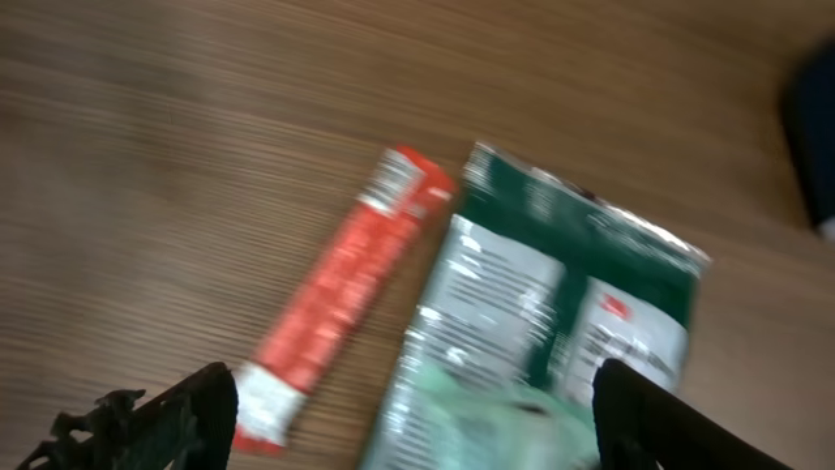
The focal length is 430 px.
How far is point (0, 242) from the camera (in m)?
0.18
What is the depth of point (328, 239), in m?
0.20
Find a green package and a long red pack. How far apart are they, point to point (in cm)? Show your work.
Green package: at (564, 285), depth ≈ 21.6 cm
Long red pack: at (407, 193), depth ≈ 21.5 cm
Gap across the image ≈ 9.3 cm
Depth gap = 21.6 - 21.5 = 0.1 cm
Total distance = √(gap across the image² + depth gap²) = √(9.3² + 0.1²) = 9.3 cm
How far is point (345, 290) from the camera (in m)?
0.20
